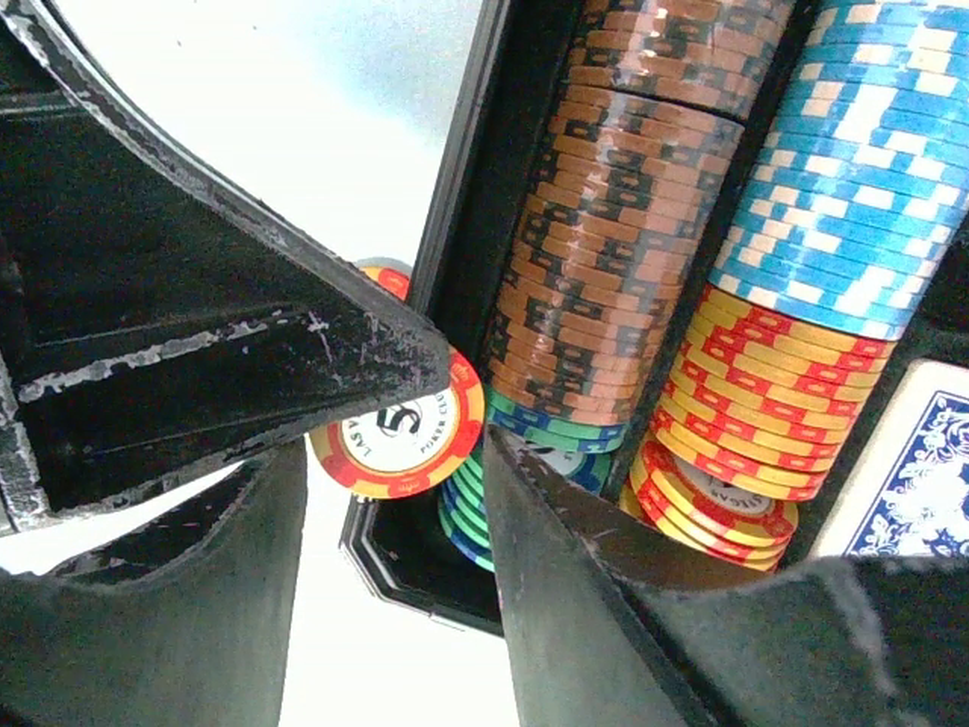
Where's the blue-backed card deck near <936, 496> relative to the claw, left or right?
Pretty sure it's right.
